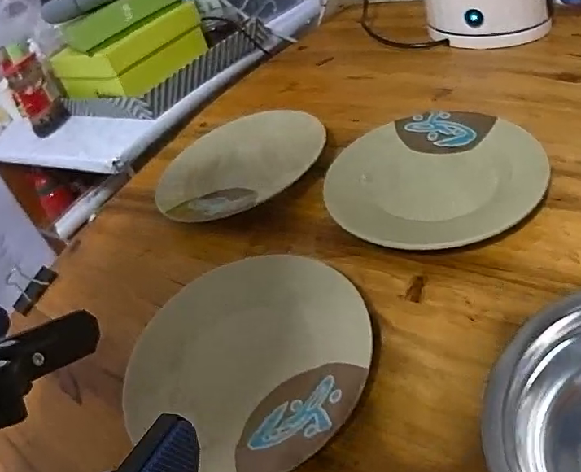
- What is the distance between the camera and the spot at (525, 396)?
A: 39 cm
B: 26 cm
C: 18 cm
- C
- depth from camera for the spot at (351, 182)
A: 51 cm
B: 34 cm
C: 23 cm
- B
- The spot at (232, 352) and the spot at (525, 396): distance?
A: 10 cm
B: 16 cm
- B
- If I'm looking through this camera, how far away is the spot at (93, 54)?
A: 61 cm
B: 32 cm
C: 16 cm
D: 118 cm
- A
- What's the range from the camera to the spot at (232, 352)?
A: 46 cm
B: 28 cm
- B
